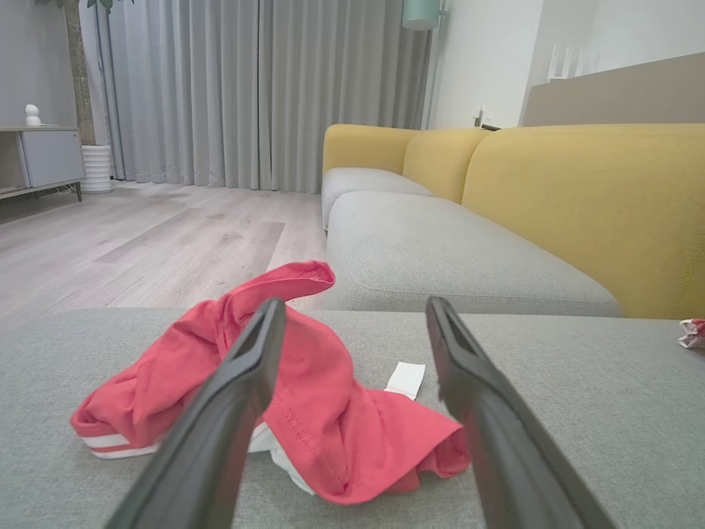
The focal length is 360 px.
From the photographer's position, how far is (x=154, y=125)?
333.1 centimetres

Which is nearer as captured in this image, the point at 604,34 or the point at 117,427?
the point at 117,427

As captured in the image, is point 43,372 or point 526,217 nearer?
point 43,372

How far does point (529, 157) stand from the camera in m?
1.16

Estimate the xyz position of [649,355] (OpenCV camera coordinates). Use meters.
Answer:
(0.326, 0.100, 0.379)

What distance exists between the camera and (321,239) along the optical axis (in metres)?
2.06

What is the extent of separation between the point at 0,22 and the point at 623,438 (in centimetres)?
338.1

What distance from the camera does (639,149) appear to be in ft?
2.52

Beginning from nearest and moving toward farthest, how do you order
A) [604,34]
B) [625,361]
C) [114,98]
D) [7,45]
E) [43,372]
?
[43,372], [625,361], [604,34], [7,45], [114,98]

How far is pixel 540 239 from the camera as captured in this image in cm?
105.5

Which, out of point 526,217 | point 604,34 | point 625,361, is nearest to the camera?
point 625,361

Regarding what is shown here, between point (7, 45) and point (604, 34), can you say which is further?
point (7, 45)

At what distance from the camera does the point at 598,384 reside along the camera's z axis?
1.037ft

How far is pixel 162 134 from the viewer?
336.5cm

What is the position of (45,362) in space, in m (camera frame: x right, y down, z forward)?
(-0.277, 0.088, 0.312)

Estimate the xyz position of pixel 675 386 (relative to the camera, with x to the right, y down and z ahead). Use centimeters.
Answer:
(30.6, 11.5, 32.2)

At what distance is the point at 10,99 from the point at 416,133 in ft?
8.78

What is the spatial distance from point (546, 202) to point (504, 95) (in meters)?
1.20

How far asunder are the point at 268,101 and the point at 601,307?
3.39 metres

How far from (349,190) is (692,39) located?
1377 millimetres

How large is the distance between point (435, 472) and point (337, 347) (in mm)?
111

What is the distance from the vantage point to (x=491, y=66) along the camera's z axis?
211.9 cm

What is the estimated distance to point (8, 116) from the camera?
2206 millimetres
